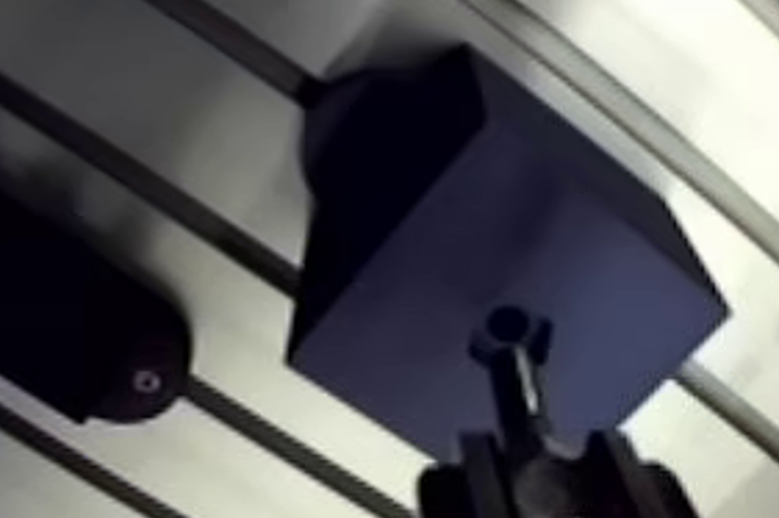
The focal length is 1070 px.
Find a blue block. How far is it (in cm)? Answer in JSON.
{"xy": [419, 228], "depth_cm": 22.7}
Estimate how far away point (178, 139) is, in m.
0.291
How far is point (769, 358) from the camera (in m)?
0.319
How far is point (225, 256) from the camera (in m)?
0.310
